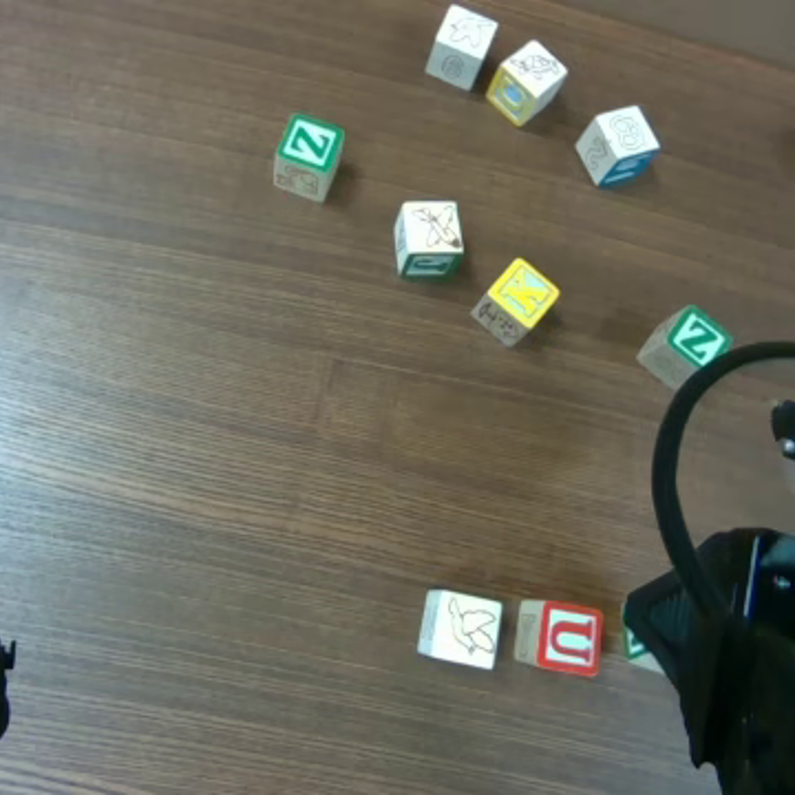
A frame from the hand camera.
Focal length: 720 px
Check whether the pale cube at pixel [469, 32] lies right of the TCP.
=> Yes.
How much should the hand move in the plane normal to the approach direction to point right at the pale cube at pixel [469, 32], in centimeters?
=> right by 6.7 / up by 8.2
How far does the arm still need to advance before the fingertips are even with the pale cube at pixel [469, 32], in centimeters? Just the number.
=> 39.9
